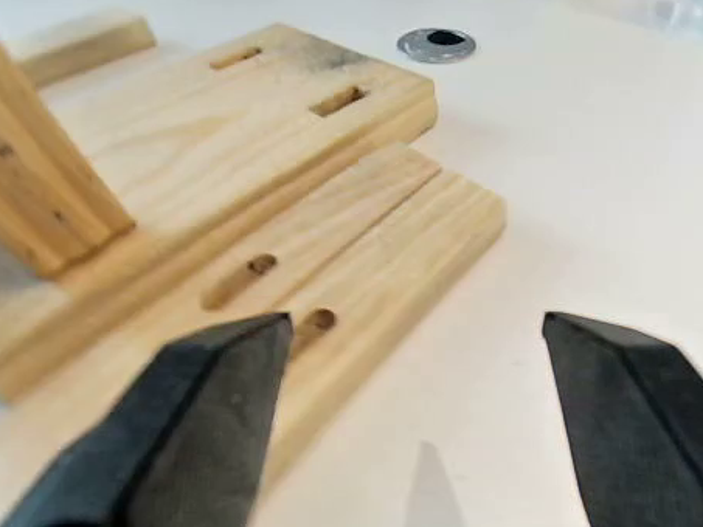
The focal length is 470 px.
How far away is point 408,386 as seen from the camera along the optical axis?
0.498ft

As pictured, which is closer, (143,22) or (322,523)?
(322,523)

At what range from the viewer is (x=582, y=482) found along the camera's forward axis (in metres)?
0.076

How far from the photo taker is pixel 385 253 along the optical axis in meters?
0.177

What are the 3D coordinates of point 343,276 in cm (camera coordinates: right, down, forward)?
(-0.3, 0.5, 17.1)

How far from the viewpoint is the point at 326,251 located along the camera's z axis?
179mm

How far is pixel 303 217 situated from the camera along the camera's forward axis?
0.633ft

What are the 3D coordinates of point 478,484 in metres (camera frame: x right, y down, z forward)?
(0.036, 0.063, 0.127)

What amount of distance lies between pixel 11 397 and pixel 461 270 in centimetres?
15.5

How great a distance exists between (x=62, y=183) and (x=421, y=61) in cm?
23.1

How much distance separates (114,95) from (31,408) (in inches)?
6.15

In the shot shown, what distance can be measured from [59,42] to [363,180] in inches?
9.27

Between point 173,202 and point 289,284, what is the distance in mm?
56

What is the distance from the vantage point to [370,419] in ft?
0.475

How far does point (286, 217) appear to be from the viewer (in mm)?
194

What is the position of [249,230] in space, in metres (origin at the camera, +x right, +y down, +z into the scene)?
(-0.039, -0.012, 0.188)

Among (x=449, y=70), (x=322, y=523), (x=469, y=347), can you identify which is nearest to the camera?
(x=322, y=523)

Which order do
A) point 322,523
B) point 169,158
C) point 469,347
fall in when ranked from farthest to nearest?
point 169,158 > point 469,347 > point 322,523

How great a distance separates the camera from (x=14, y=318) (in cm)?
15.4

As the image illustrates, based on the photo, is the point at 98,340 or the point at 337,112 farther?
the point at 337,112

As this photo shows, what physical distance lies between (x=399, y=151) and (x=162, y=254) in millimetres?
112

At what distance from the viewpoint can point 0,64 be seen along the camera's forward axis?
0.137m
